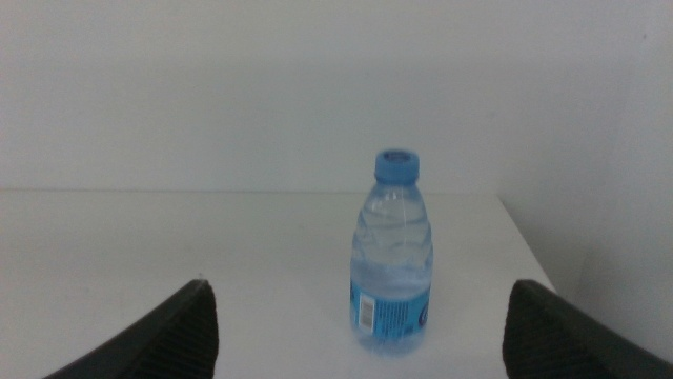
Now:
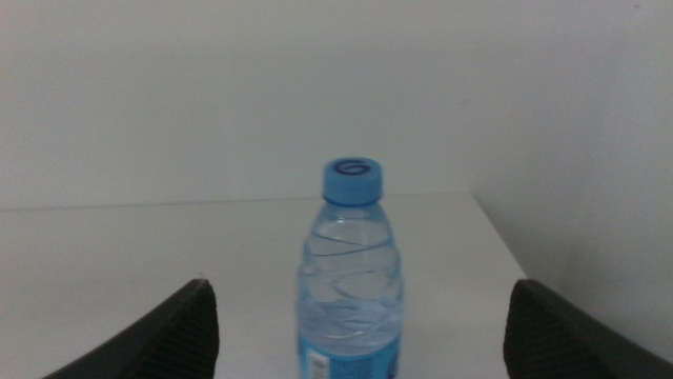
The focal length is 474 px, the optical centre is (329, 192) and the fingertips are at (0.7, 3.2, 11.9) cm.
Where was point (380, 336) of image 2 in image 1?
[414, 287]
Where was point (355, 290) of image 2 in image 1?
[396, 254]
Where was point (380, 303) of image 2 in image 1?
[415, 265]
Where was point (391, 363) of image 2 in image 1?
[422, 311]
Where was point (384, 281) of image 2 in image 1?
[418, 249]
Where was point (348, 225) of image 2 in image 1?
[392, 203]
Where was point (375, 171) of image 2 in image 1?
[415, 161]
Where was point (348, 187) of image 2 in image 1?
[394, 170]
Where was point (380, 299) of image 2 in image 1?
[415, 262]
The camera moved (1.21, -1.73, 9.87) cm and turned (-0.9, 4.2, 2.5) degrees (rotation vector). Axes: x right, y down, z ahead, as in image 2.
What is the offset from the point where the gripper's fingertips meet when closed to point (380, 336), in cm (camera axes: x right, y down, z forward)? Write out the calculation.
Same point in image 1: (414, 287)
Lens distortion: small
Corrected for the turn = (414, 287) rotated by (0.9, -4.2, -2.5) degrees = (382, 275)
Disparity in y = 275 - 336 = -61 px
Pixels from centre = 275 - 192 = 83 px
Depth = (focal length * move down - pixels from centre * move ahead) / disparity = (474 * (-1.73) - 83 * 9.87) / (-61) = (-820.02 - 819.21) / (-61) = -1639.23 / (-61) = 26.9 cm
Right of the camera = (x - centre x) * depth / focal length = (380 - 329) * 26.9 / 474 = 2.9 cm
Down from the camera = (y - centre y) * depth / focal length = (336 - 192) * 26.9 / 474 = 8.2 cm
Offset = (right, down, depth) - fingertips = (2.9, 8.2, 26.9) - (0.7, 3.2, 11.9) = (2.2, 5.0, 15.0) cm
Between the fingers? no
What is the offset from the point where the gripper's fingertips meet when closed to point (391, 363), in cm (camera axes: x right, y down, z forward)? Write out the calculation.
Same point in image 1: (422, 311)
Lens distortion: small
Corrected for the turn = (422, 311) rotated by (0.9, -4.2, -2.5) degrees = (391, 298)
Disparity in y = 298 - 363 = -65 px
Pixels from centre = 298 - 192 = 106 px
Depth = (focal length * move down - pixels from centre * move ahead) / disparity = (474 * (-1.73) - 106 * 9.87) / (-65) = (-820.02 - 1046.22) / (-65) = -1866.24 / (-65) = 28.7 cm
Right of the camera = (x - centre x) * depth / focal length = (391 - 329) * 28.7 / 474 = 3.8 cm
Down from the camera = (y - centre y) * depth / focal length = (363 - 192) * 28.7 / 474 = 10.4 cm
Offset = (right, down, depth) - fingertips = (3.8, 10.4, 28.7) - (0.7, 3.2, 11.9) = (3.1, 7.2, 16.8) cm
Between the fingers? no
